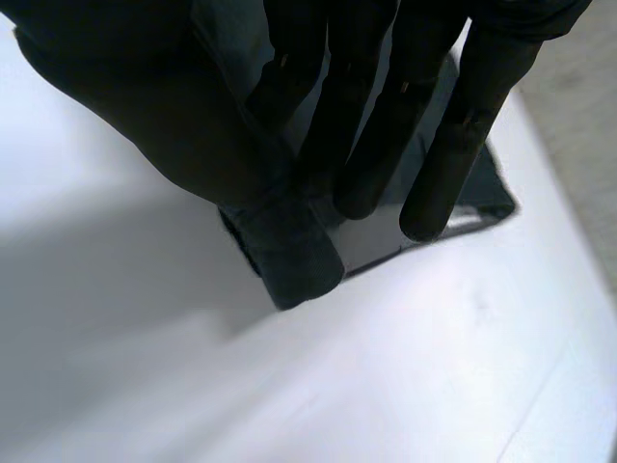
Camera-to-spot at (38, 449) range (millimetres)? Answer in a sentence.
Answer: The spot at (38, 449) appears at a camera distance of 164 mm.
What is the range offset of the spot at (548, 420) behind the spot at (150, 219) (millimetres)? Answer in a sentence.
Answer: The depth offset of the spot at (548, 420) relative to the spot at (150, 219) is 185 mm.
Checking: how far is the spot at (187, 263) from my camera right now (millimetres)? Answer in a sentence.
Answer: Measured from the camera, the spot at (187, 263) is 217 mm away.
depth from camera for the spot at (100, 426)
In millimetres, please. Answer in a sentence.
Answer: The depth of the spot at (100, 426) is 178 mm.
